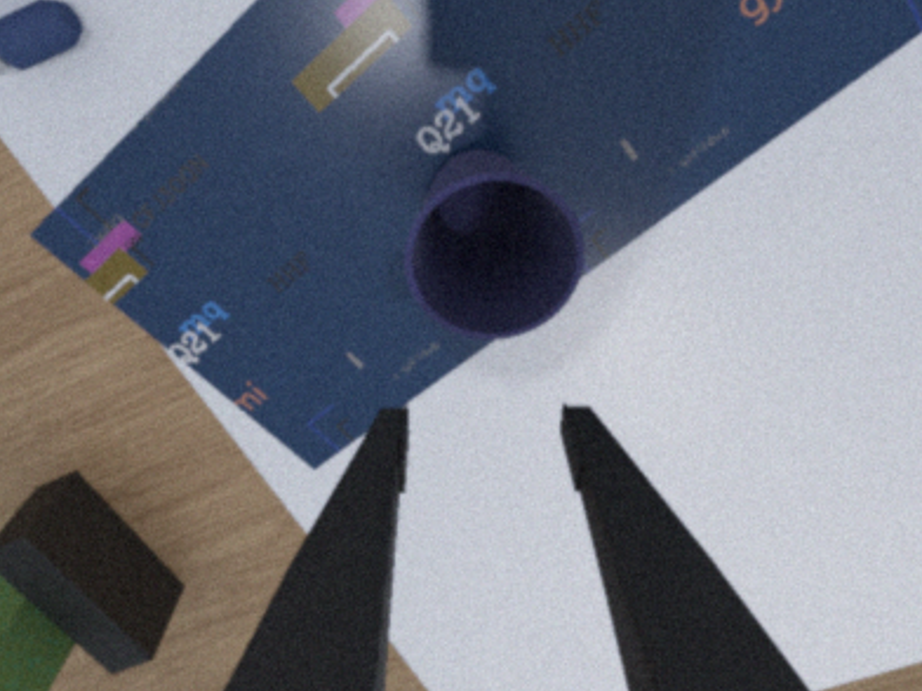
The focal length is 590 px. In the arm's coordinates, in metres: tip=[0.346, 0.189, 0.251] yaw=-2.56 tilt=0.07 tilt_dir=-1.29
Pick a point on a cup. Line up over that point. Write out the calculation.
Cup: pixel (492, 250)
Going straight down, the gripper lands at: (459, 227)
Offset right in the picture ~ 0.016 m
Offset up in the picture ~ -0.007 m
Picture right, in the arm's axes = (cos(yaw), sin(yaw)) = (cos(-2.56), sin(-2.56)) = (-0.836, -0.549)
Picture up, in the arm's axes = (-sin(yaw), cos(yaw)) = (0.549, -0.836)
Move = offset right * picture right + offset up * picture up = 0.016 * (-0.836, -0.549) + (-0.007) * (0.549, -0.836) = (-0.017, -0.003) m
Target = tip + move = (0.346, 0.189) + (-0.017, -0.003) = (0.329, 0.186) m
Distance to move = sqrt((-0.017)**2 + (-0.003)**2) = 0.017 m
Lined up already (within 0.02 m)? 0.017 < 0.02, so yes
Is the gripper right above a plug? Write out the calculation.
Plug: pixel (27, 36)
Going straight down, the gripper lands at: (459, 227)
Offset right in the picture ~ -0.191 m
Offset up in the picture ~ 0.099 m
Picture right, in the arm's axes = (cos(yaw), sin(yaw)) = (cos(-2.56), sin(-2.56)) = (-0.836, -0.549)
Picture up, in the arm's axes = (-sin(yaw), cos(yaw)) = (0.549, -0.836)
Move = offset right * picture right + offset up * picture up = -0.191 * (-0.836, -0.549) + 0.099 * (0.549, -0.836) = (0.214, 0.022) m
Target = tip + move = (0.346, 0.189) + (0.214, 0.022) = (0.560, 0.211) m
Distance to move = sqrt(0.214**2 + 0.022**2) = 0.215 m
Lined up (within 0.02 m)? 0.215 >= 0.02, so no
